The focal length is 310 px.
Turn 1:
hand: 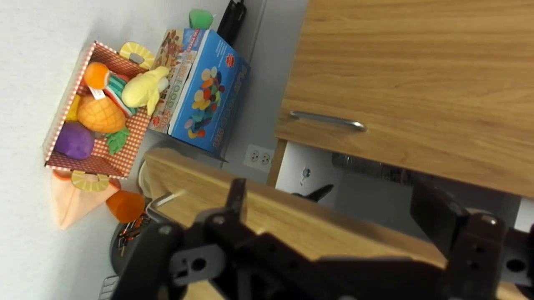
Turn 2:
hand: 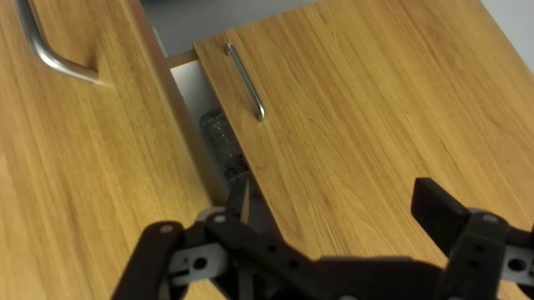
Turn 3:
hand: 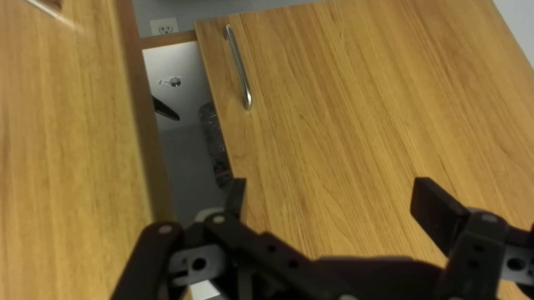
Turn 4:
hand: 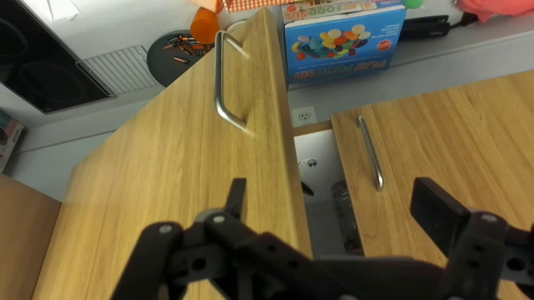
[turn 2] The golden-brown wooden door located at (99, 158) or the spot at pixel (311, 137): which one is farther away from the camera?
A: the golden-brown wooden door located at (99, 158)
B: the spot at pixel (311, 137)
B
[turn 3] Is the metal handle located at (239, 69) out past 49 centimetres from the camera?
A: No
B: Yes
A
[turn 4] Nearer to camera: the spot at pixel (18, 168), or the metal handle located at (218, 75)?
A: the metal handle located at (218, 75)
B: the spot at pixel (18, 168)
A
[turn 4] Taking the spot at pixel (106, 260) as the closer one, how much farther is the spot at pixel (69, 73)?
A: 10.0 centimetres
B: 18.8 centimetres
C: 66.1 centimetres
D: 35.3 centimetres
C
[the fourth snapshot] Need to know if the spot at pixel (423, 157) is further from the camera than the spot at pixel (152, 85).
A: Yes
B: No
B
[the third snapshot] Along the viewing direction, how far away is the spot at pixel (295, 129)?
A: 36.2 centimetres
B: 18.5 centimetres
A
